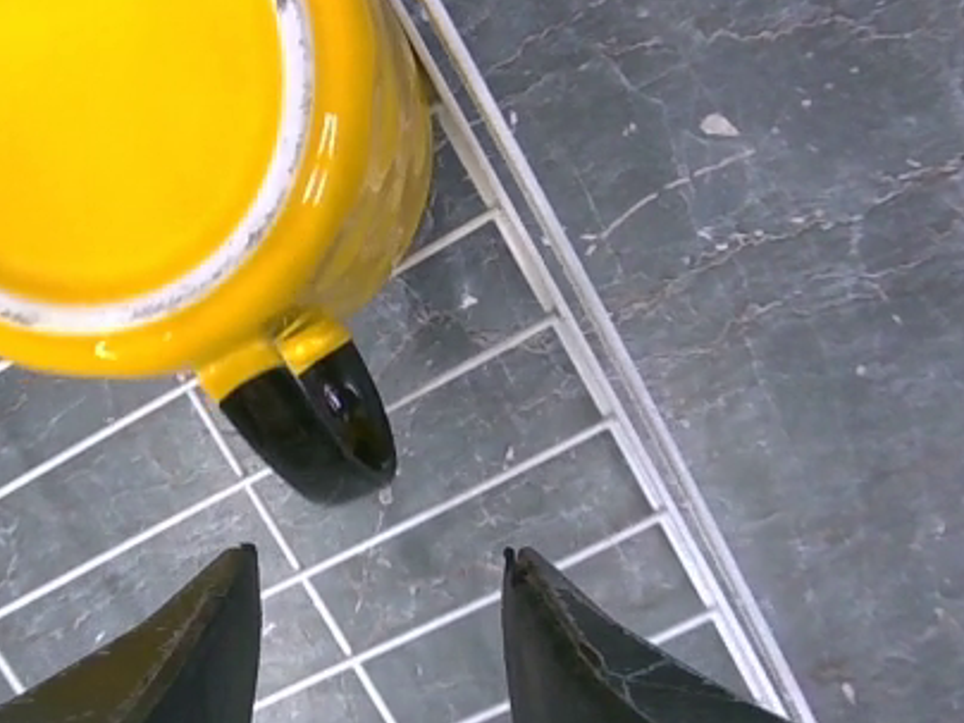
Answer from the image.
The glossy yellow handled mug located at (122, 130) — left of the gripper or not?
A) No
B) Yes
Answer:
B
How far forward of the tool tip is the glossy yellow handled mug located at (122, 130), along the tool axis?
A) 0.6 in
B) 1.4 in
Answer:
B
